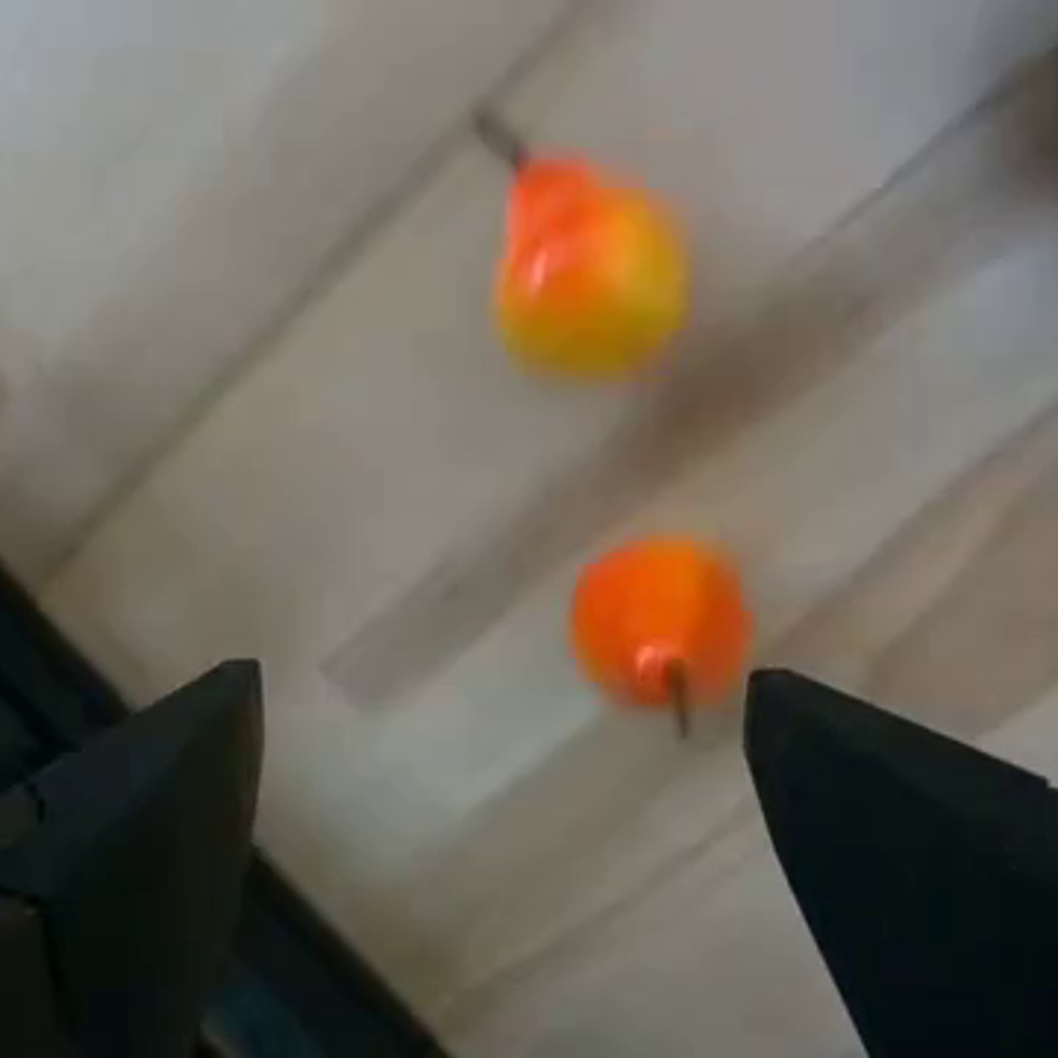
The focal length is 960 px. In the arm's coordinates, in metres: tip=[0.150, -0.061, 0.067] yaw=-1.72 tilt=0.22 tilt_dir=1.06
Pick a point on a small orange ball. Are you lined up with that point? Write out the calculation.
Small orange ball: pixel (659, 624)
Where the gripper would land: (556, 533)
Gap right in the picture ≈ 0.018 m
Gap up in the picture ≈ -0.007 m
Picture right, in the arm's axes = (cos(yaw), sin(yaw)) = (cos(-1.72), sin(-1.72)) = (-0.149, -0.989)
Picture up, in the arm's axes = (-sin(yaw), cos(yaw)) = (0.989, -0.149)
Move = gap right × picture right + gap up × picture up = 0.018 × (-0.149, -0.989) + (-0.007) × (0.989, -0.149) = (-0.010, -0.017) m
Target = tip + move = (0.150, -0.061) + (-0.010, -0.017) = (0.140, -0.078) m
Length of the move = √((-0.010)² + (-0.017)²) = 0.01972 m
Lined up (within 0.02 m)? 0.01972 < 0.02, so yes
